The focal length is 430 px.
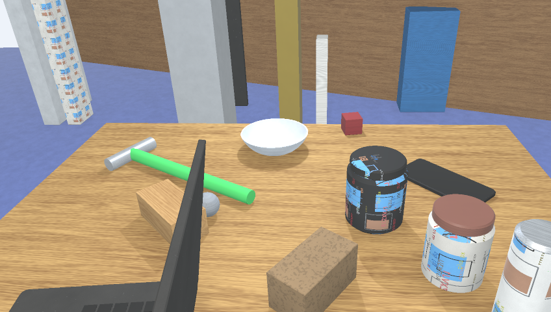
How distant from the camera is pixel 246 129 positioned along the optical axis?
89.9cm

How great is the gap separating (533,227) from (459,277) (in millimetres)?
118

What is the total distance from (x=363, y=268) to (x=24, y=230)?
1.745 ft

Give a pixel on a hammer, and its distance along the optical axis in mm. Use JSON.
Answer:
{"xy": [176, 169], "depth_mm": 790}

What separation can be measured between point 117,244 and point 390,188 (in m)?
0.409

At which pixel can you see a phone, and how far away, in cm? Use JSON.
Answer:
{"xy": [446, 181], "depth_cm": 74.1}

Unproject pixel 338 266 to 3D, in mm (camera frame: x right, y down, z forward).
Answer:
(75, 131, 511)

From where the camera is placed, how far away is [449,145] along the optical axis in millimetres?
871

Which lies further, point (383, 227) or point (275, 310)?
point (383, 227)

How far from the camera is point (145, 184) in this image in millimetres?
790

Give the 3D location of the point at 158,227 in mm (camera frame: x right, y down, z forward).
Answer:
(-178, 110, 654)

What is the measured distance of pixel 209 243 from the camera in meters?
0.637

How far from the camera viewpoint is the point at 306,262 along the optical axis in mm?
510

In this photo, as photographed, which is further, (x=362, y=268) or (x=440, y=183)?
(x=440, y=183)

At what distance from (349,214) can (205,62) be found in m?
1.886

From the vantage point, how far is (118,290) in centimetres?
54.6

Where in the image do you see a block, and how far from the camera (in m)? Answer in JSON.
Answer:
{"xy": [351, 123], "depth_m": 0.918}

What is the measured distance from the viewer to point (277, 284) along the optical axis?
49.3 cm

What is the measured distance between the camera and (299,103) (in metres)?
2.629

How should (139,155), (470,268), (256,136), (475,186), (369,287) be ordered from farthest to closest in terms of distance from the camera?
(256,136)
(139,155)
(475,186)
(369,287)
(470,268)

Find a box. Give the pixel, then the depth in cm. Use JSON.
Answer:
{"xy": [312, 273], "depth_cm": 49.3}
